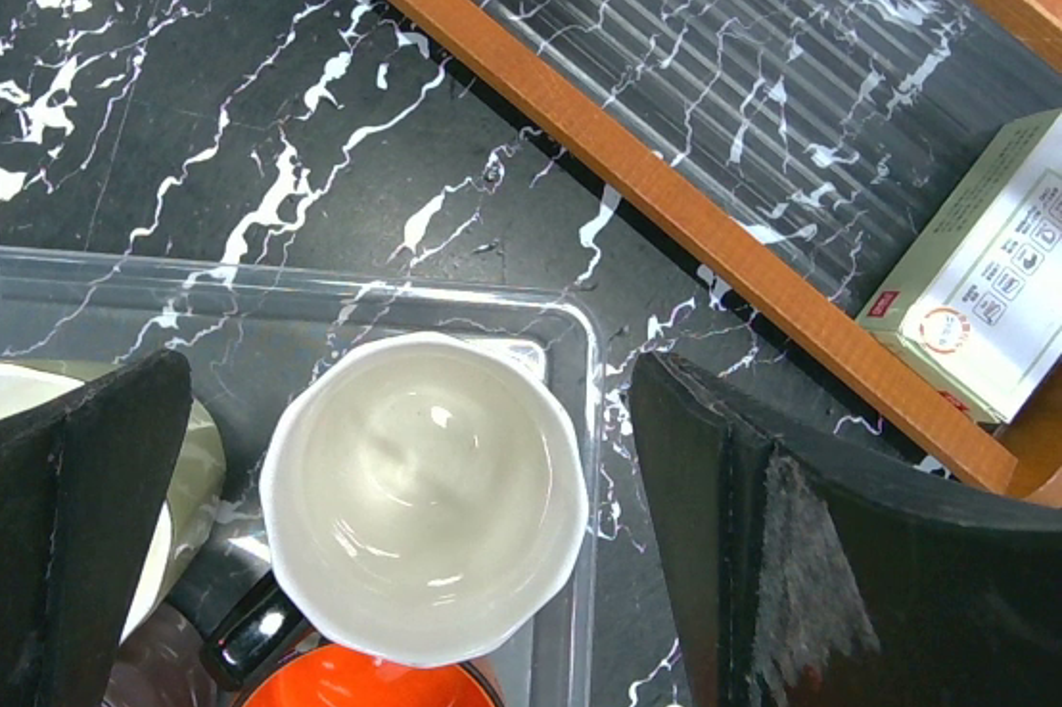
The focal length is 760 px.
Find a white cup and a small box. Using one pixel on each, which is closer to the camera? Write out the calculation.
White cup: at (484, 483), depth ≈ 22.0 cm
Small box: at (967, 309), depth ≈ 27.9 cm
Depths: 22.0 < 27.9
Closer: white cup
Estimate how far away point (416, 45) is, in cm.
32.0
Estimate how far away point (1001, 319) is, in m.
0.279
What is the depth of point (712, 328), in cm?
31.6
